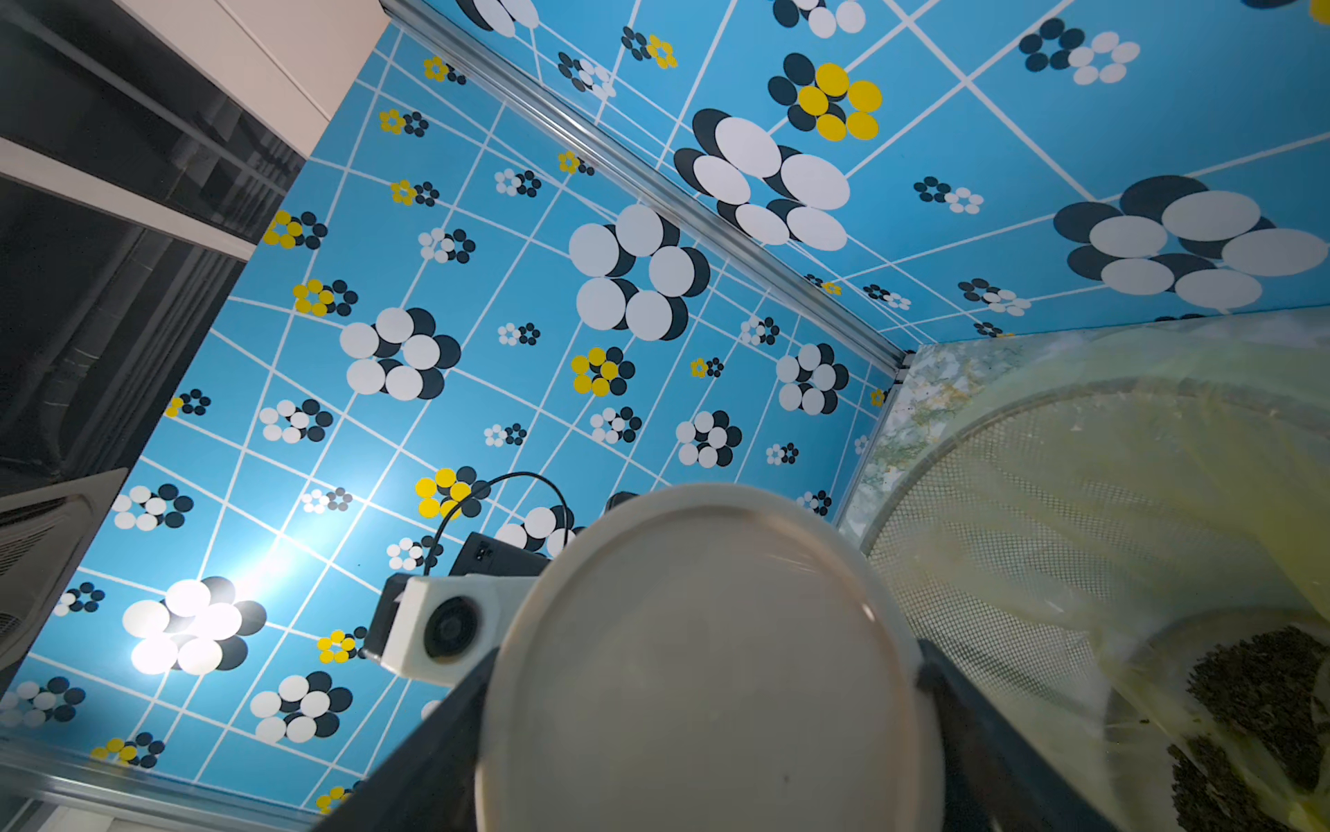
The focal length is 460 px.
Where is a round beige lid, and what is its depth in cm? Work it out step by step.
Position in the image: (690, 683)
Edges: (498, 658), (920, 658)
Span in the image = 920 - 498 = 422 px
Physical span ≈ 7.4 cm
Depth = focal length × physical span / span in the image = 460 × 7.4 / 422 = 8.1 cm
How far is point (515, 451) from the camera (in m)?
0.75
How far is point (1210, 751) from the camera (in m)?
0.32
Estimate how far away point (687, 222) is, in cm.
77.3
